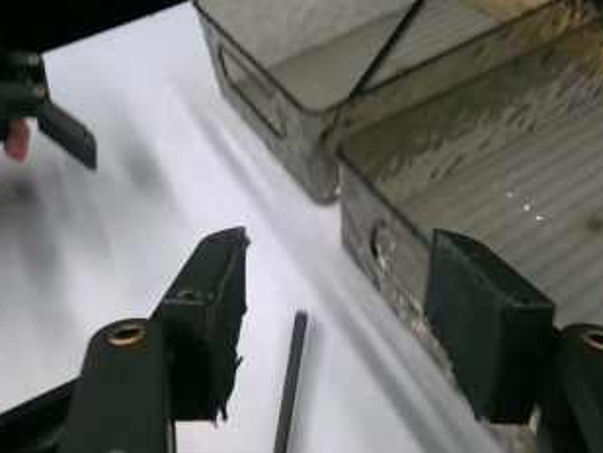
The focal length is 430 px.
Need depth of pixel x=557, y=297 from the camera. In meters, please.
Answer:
0.223 m from the camera.
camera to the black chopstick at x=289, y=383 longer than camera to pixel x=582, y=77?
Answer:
No
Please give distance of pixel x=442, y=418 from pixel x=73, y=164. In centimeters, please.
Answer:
Roughly 29.7 cm in a straight line.
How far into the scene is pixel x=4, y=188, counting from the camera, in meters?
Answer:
Looks like 0.308 m.
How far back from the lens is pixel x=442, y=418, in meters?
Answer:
About 0.195 m from the camera.
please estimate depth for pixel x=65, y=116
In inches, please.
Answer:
Depth: 9.3 in.
